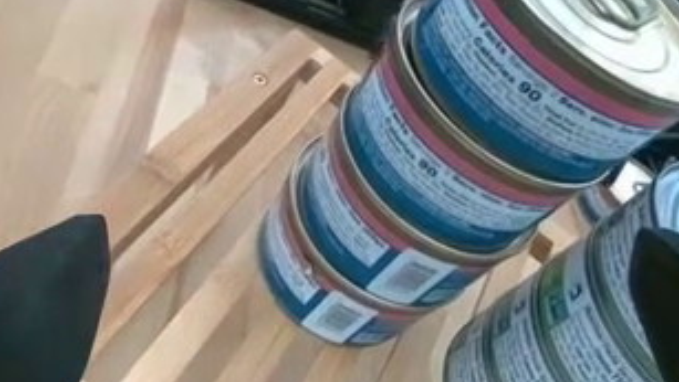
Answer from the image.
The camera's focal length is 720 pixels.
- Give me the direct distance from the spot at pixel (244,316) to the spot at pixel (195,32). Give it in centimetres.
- Roughly 39.3 centimetres
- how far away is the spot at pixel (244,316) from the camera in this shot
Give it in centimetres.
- Roughly 28.3 centimetres
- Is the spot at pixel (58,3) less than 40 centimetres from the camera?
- Nope
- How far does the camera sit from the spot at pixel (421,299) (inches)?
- Roughly 10.2 inches
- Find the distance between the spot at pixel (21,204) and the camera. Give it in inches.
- Roughly 17.7 inches
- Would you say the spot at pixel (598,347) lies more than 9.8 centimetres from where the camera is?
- Yep
